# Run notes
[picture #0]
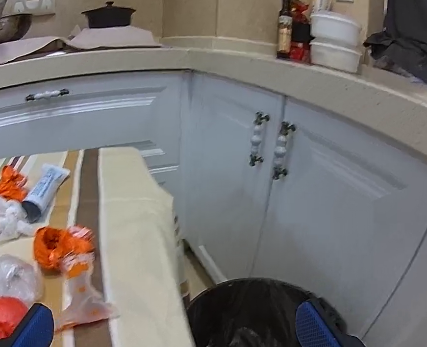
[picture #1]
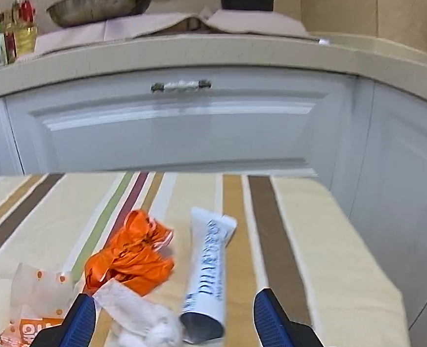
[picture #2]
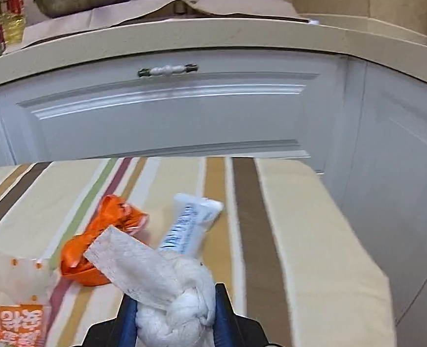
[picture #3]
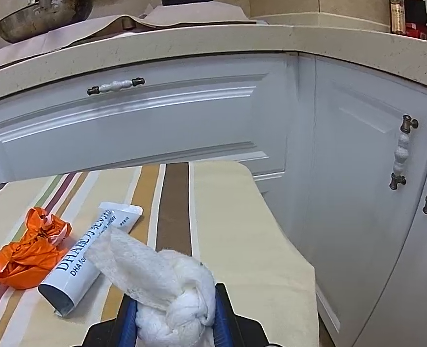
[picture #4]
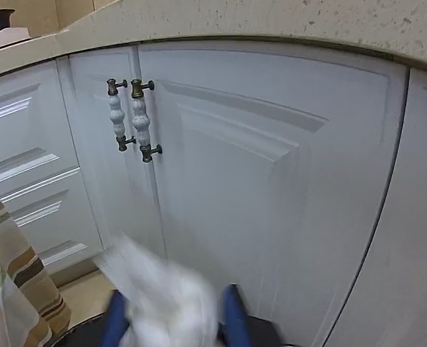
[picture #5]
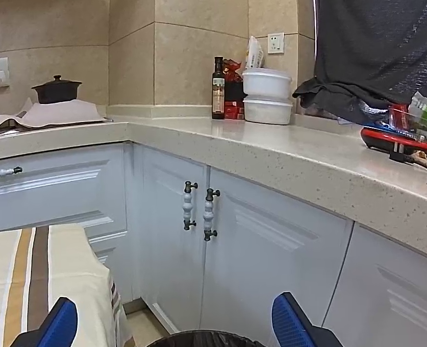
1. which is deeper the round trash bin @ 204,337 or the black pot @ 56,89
Probably the black pot.
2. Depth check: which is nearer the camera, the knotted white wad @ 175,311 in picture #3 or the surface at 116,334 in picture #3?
That would be the surface at 116,334 in picture #3.
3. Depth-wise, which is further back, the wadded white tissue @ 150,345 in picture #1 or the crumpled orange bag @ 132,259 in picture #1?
The crumpled orange bag, it's more distant.
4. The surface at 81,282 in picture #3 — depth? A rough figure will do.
7 inches, roughly.
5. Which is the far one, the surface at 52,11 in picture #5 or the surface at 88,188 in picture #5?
Looks like the surface at 52,11 in picture #5.
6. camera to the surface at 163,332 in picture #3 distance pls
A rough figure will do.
Roughly 4 inches.
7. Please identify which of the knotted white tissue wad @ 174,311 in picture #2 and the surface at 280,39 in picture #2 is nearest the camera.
The knotted white tissue wad @ 174,311 in picture #2 is the nearer one.
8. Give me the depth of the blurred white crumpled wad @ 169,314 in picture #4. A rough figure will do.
The camera is 4 inches from the blurred white crumpled wad @ 169,314 in picture #4.
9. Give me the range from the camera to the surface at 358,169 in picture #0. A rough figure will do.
About 17 inches from the camera.
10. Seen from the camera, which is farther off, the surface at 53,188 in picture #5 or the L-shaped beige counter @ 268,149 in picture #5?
The surface at 53,188 in picture #5 sits farther back.
